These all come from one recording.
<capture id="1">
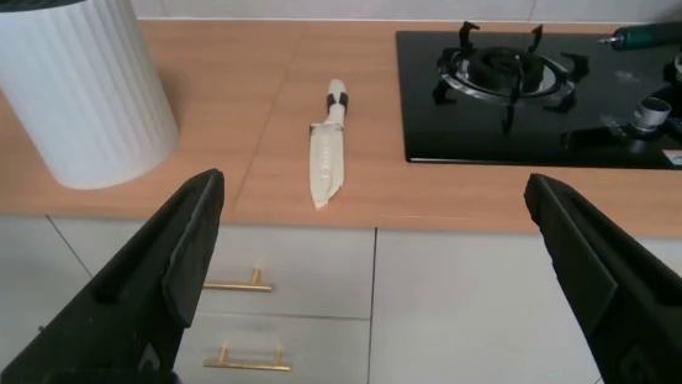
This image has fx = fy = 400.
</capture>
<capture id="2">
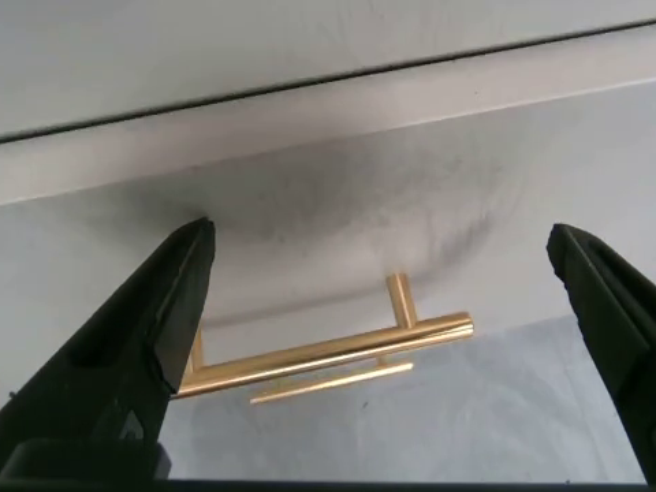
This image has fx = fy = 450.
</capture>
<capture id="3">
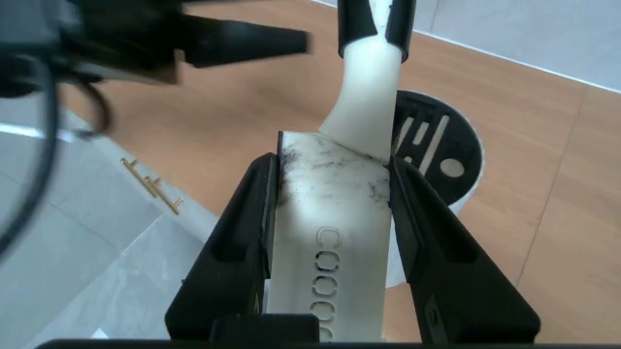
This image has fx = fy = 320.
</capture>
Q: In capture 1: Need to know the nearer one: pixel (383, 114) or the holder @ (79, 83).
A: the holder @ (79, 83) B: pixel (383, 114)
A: A
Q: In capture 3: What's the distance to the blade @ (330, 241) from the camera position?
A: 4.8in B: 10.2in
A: A
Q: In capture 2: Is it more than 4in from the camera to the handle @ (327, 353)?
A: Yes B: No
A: A
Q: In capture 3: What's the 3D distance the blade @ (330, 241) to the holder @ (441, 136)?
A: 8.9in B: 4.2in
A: A
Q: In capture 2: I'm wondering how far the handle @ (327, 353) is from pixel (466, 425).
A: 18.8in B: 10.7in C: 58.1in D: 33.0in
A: A
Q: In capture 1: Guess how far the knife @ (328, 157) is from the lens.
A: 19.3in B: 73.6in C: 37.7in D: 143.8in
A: A
